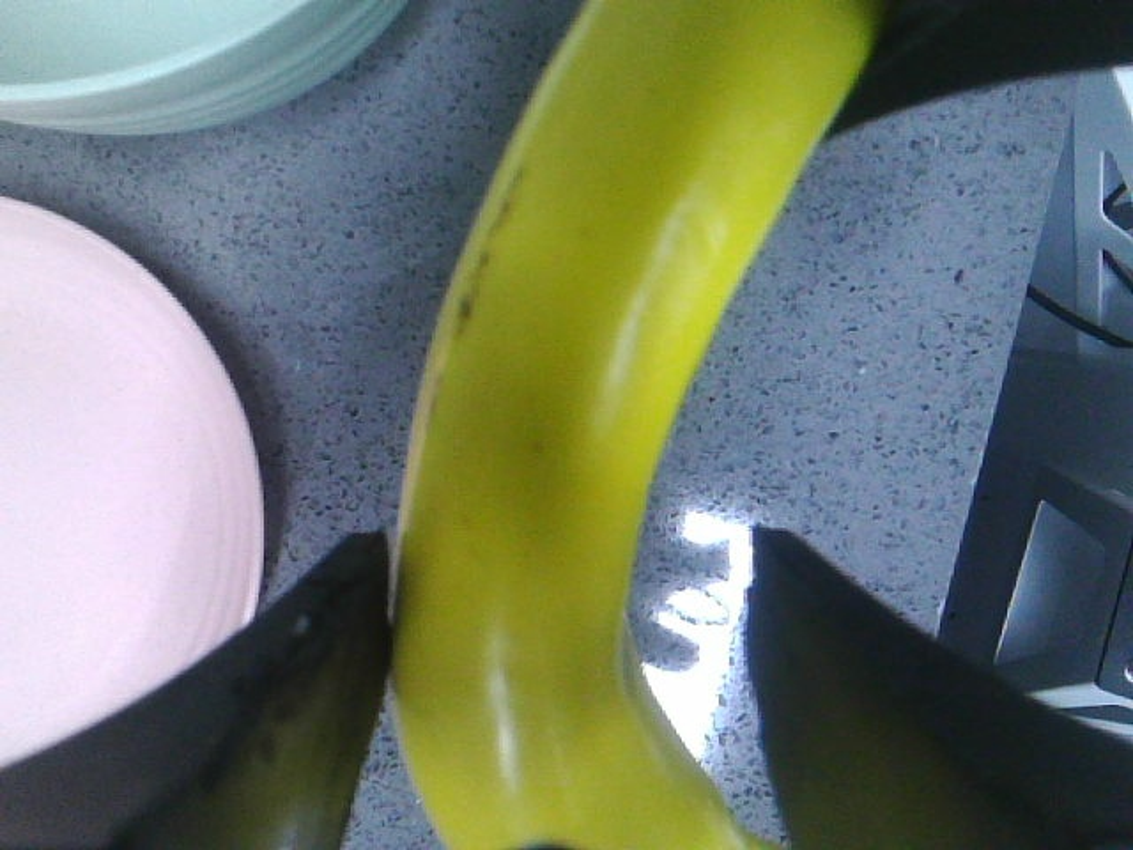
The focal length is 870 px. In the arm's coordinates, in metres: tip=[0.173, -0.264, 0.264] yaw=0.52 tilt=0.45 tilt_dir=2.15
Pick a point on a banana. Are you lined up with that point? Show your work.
Banana: at (670, 128)
Spot straight below the gripper: (564, 637)
Error right in the image ≈ 0.010 m
Error up in the image ≈ 0.060 m
Image right, in the arm's axes = (cos(yaw), sin(yaw)) = (cos(0.52), sin(0.52)) = (0.868, 0.497)
Image up, in the arm's axes = (-sin(yaw), cos(yaw)) = (-0.497, 0.868)
Move = error right × image right + error up × image up = 0.010 × (0.868, 0.497) + 0.060 × (-0.497, 0.868) = (-0.021, 0.057) m
Goal = tip + move = (0.173, -0.264) + (-0.021, 0.057) = (0.152, -0.207) m
Distance to move = √((-0.021)² + 0.057²) = 0.061 m
Lined up (within 0.02 m)? 0.061 ≥ 0.02, so no
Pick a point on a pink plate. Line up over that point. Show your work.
Pink plate: at (131, 500)
Spot straight below the gripper: (564, 637)
Error right in the image ≈ -0.128 m
Error up in the image ≈ 0.009 m
Image right, in the arm's axes = (cos(yaw), sin(yaw)) = (cos(0.52), sin(0.52)) = (0.868, 0.497)
Image up, in the arm's axes = (-sin(yaw), cos(yaw)) = (-0.497, 0.868)
Move = error right × image right + error up × image up = -0.128 × (0.868, 0.497) + 0.009 × (-0.497, 0.868) = (-0.116, -0.056) m
Goal = tip + move = (0.173, -0.264) + (-0.116, -0.056) = (0.057, -0.320) m
Distance to move = √((-0.116)² + (-0.056)²) = 0.129 m
Lined up before the move (within 0.02 m)? 0.129 ≥ 0.02, so no
